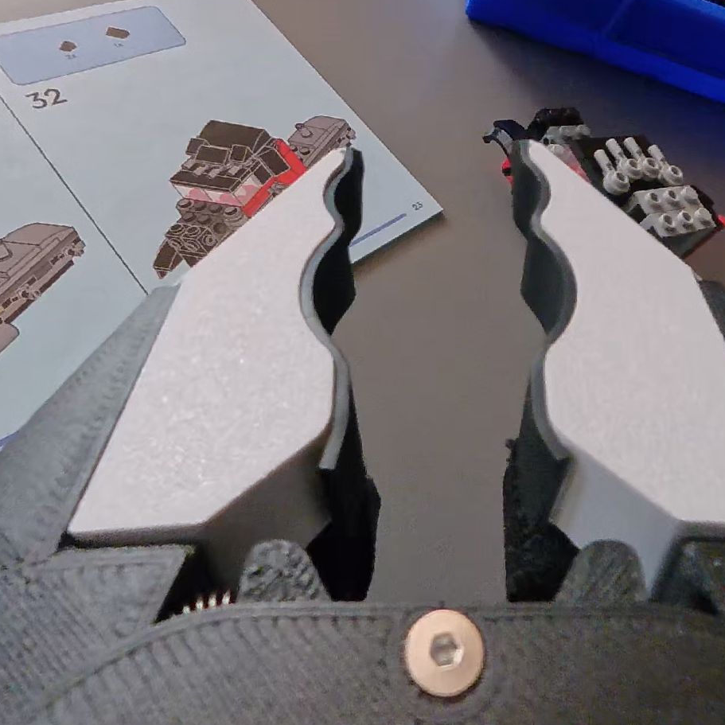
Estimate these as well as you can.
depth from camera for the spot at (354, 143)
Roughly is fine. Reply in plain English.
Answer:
22 centimetres.
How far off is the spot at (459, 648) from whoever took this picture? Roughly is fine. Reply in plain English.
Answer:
Somewhere near 6 centimetres.
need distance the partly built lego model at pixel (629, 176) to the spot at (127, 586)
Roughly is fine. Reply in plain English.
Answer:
It comes to 17 centimetres.
